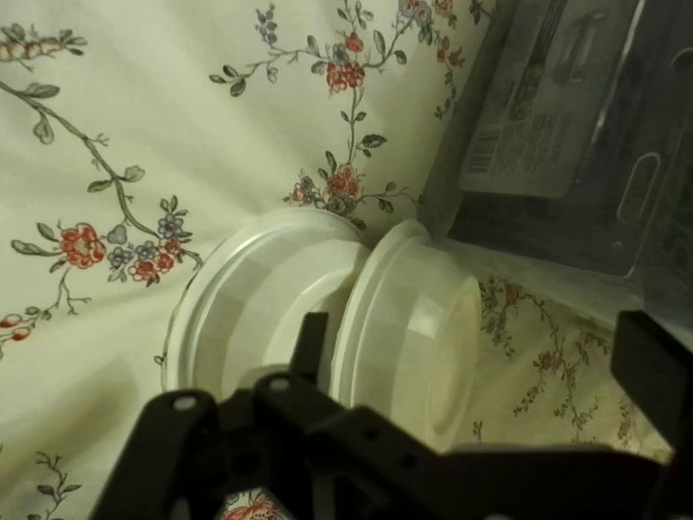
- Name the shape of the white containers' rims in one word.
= Round
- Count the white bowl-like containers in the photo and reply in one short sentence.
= There are two white bowl-like containers.
- Pick the farther one: the surface at (236, 162) or the surface at (499, 493).
= surface at (236, 162)
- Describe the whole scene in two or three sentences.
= Pale plastic bowl-like containers rest against a cream cloth printed with red and blue flowers and leafy branches. A clear plastic package with a label is at the upper right. Black gripper parts cover much of the bottom of the view.
- Judging from the image, how far is the surface at (632, 422) from the tilted bowl @ (402, 339) (meters)? Roughly is fine.
= 0.48
